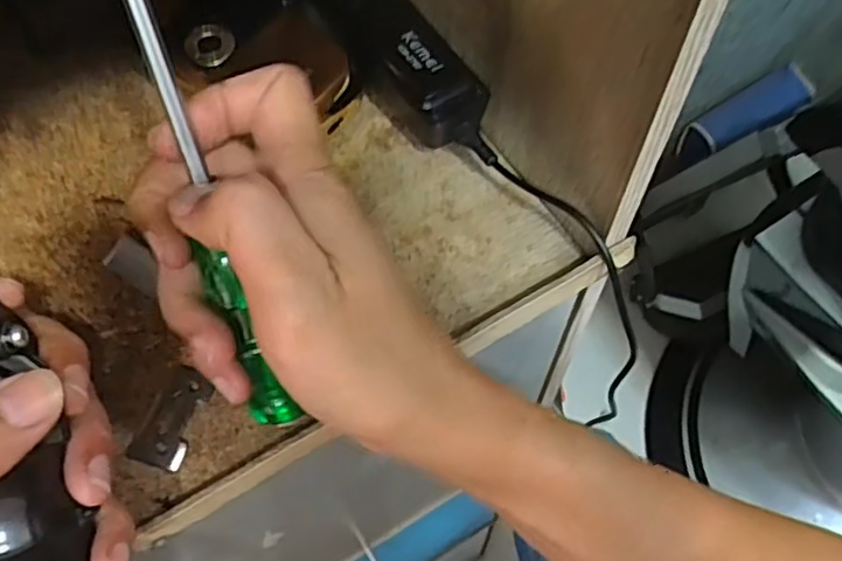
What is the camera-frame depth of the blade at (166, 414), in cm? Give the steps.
Edges: (201, 375), (148, 465)
True size across the line of sight ≈ 4.2 cm
Size in the image = sqrt((201 - 148)^2 + (465 - 375)^2) = 104 px
Focal length ≈ 740 px
Distance from the camera = focal length * true size / size in the image = 740 * 4.2 / 104 = 29.9 cm
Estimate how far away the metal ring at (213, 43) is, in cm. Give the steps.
Edges: (183, 45), (236, 45)
True size across the line of sight ≈ 2.4 cm
Size in the image = 236 - 183 = 53 px
Distance from the camera = focal length * true size / size in the image = 740 * 2.4 / 53 = 33.5 cm
